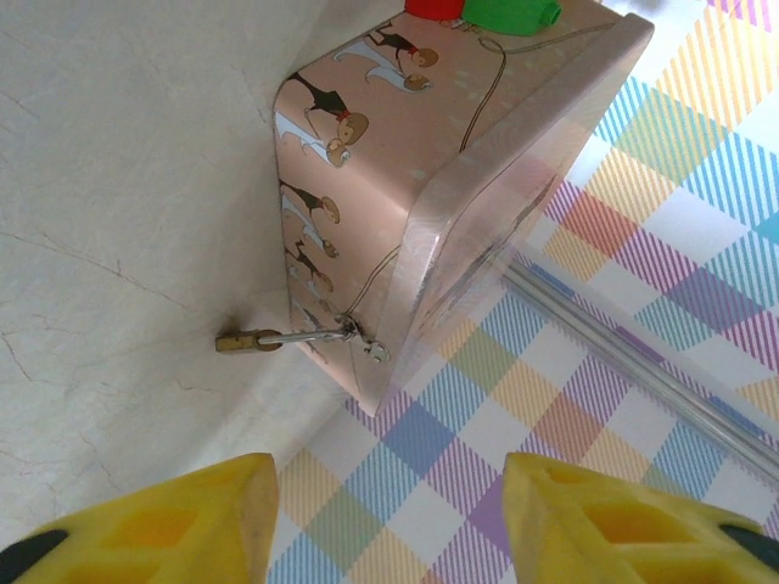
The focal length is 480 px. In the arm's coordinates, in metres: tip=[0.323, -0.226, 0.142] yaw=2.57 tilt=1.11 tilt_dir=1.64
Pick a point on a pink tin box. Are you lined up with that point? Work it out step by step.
Pink tin box: at (365, 184)
Where the gripper would land, going straight down: (6, 142)
Error right in the image ≈ 0.070 m
Error up in the image ≈ -0.051 m
Image right, in the arm's axes = (cos(yaw), sin(yaw)) = (cos(2.57), sin(2.57)) = (-0.841, 0.541)
Image up, in the arm's axes = (-sin(yaw), cos(yaw)) = (-0.541, -0.841)
Move = error right × image right + error up × image up = 0.070 × (-0.841, 0.541) + (-0.051) × (-0.541, -0.841) = (-0.031, 0.081) m
New position = tip + move = (0.323, -0.226) + (-0.031, 0.081) = (0.292, -0.145) m
Distance to move = √((-0.031)² + 0.081²) = 0.087 m
Lined up (within 0.02 m)? 0.087 ≥ 0.02, so no
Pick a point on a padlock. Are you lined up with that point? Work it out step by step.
Padlock: at (247, 342)
Where the gripper would land, going straight down: (6, 142)
Error right in the image ≈ -0.001 m
Error up in the image ≈ -0.156 m
Image right, in the arm's axes = (cos(yaw), sin(yaw)) = (cos(2.57), sin(2.57)) = (-0.841, 0.541)
Image up, in the arm's axes = (-sin(yaw), cos(yaw)) = (-0.541, -0.841)
Move = error right × image right + error up × image up = -0.001 × (-0.841, 0.541) + (-0.156) × (-0.541, -0.841) = (0.085, 0.131) m
New position = tip + move = (0.323, -0.226) + (0.085, 0.131) = (0.408, -0.095) m
Distance to move = √(0.085² + 0.131²) = 0.156 m
Lined up (within 0.02 m)? 0.156 ≥ 0.02, so no
